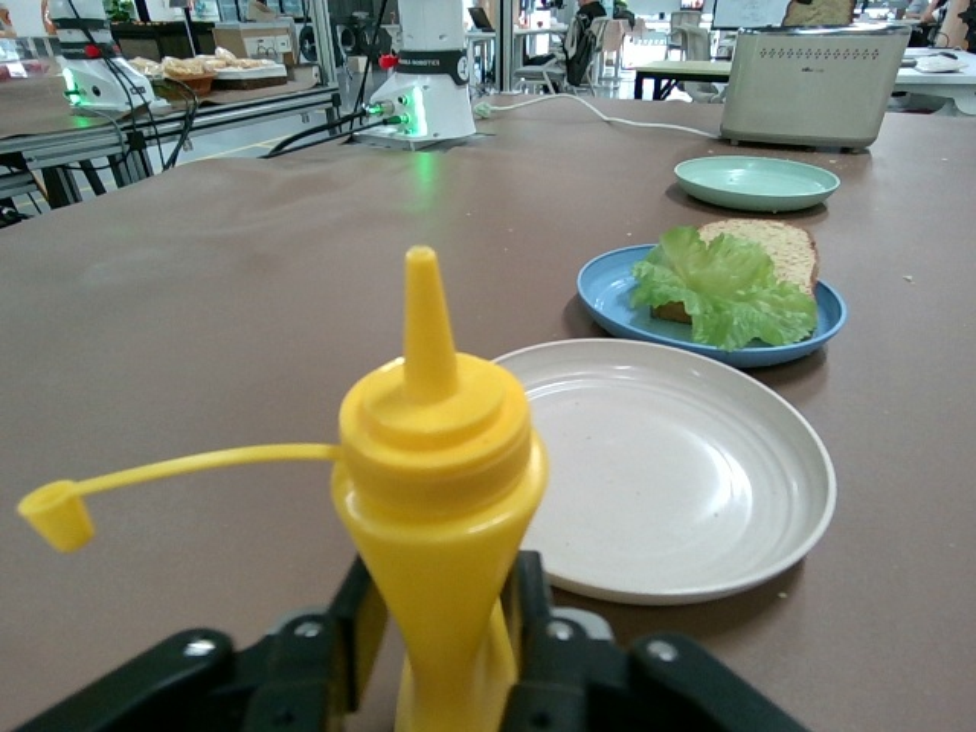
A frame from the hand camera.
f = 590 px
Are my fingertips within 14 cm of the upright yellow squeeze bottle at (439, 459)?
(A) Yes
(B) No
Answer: (A)
